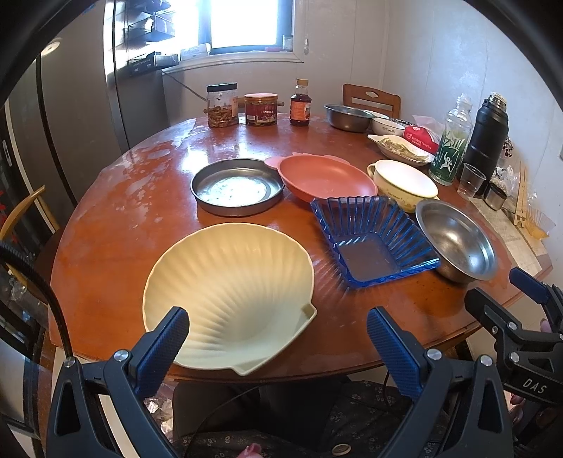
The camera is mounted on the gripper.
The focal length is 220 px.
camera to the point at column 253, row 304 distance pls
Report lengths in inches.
7.3 in.
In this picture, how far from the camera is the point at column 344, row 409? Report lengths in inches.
Around 9.8 in.
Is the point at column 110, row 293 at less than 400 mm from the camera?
Yes.
